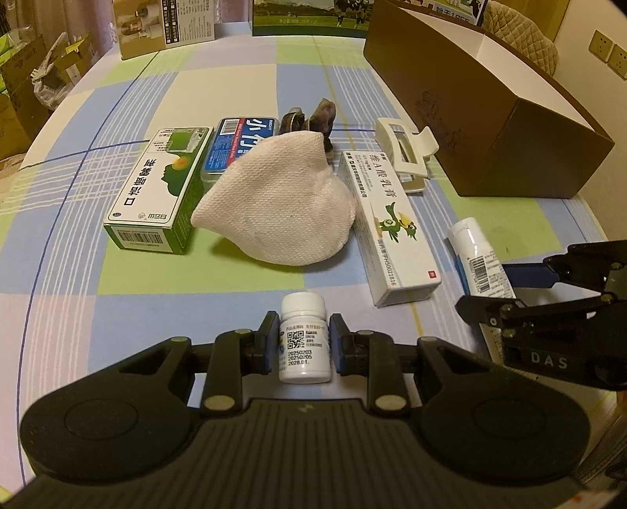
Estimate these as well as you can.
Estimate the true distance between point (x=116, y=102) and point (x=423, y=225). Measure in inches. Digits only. 15.7
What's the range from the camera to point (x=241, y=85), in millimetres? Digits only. 322
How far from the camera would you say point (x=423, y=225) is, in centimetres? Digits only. 22.8
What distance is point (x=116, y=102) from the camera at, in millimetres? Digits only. 293
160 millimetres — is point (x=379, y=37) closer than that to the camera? Nope
